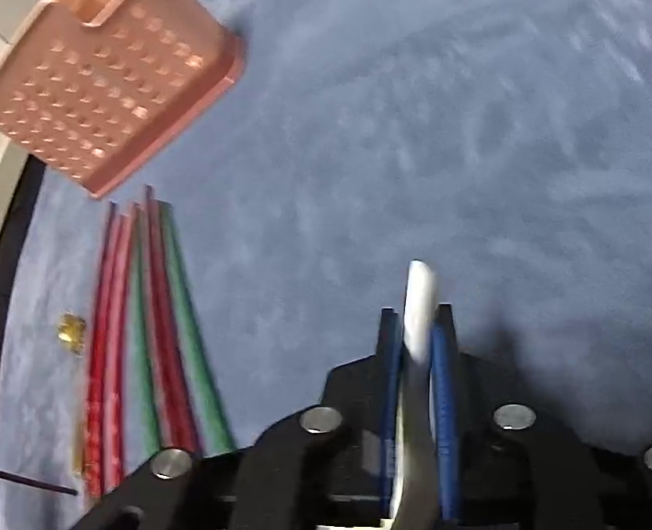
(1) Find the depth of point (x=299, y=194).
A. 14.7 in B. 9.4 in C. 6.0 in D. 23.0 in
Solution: B.
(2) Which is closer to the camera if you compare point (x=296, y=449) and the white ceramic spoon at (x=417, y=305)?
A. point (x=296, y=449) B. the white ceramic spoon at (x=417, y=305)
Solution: A.
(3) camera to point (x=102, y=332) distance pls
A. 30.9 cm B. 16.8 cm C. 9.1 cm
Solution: A.
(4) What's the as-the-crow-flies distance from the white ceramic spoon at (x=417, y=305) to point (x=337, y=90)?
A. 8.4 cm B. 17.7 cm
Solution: B.
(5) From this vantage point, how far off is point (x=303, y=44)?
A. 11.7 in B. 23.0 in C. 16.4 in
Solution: A.
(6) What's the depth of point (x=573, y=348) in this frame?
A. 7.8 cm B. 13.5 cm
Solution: B.
